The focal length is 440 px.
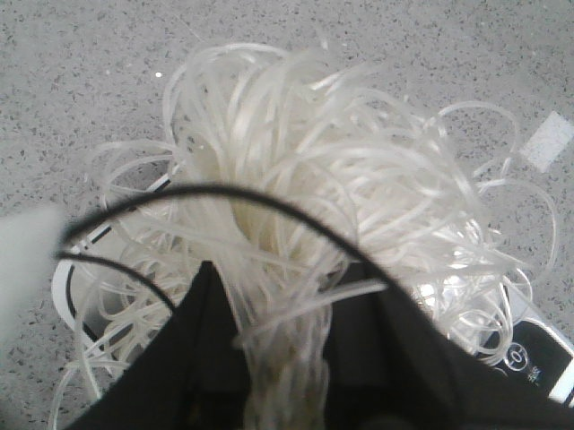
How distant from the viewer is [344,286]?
0.102 m

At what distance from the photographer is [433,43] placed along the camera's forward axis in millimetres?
268

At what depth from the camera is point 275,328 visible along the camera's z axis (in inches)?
3.70

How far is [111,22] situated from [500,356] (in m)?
0.252

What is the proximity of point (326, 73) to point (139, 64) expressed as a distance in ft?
0.424

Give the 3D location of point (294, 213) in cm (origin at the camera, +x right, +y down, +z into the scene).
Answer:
(0.2, 0.5, 11.8)

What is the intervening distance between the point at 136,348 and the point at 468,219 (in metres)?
0.133

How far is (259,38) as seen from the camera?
0.251 metres

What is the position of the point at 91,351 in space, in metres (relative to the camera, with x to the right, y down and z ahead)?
(-0.080, 0.064, 0.182)

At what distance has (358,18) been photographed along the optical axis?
265 millimetres

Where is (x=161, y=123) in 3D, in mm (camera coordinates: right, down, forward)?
(-64, -37, 226)

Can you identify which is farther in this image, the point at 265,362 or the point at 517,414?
the point at 265,362

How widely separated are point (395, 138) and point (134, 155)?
130mm

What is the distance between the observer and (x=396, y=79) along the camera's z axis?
255 millimetres

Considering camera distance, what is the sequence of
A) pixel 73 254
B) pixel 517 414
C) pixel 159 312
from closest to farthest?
pixel 517 414, pixel 159 312, pixel 73 254

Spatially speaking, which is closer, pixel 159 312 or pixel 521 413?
pixel 521 413

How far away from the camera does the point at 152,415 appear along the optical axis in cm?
6.3

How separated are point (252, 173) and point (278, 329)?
0.157 ft

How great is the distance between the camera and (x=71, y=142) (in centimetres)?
21.6

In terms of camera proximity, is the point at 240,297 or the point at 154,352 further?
the point at 240,297

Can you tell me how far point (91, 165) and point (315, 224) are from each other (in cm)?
14.2

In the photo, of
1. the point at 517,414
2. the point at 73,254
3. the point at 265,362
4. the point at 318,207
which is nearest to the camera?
the point at 517,414

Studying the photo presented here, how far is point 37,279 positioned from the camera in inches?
7.64
